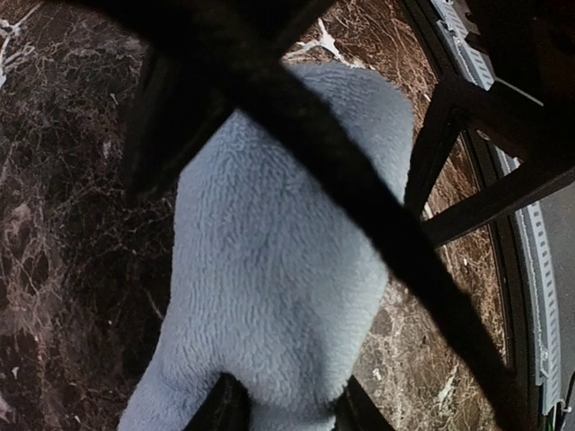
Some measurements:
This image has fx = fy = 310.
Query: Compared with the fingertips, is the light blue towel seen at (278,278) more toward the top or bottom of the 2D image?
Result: Top
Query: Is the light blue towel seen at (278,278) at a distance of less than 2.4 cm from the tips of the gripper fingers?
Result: Nope
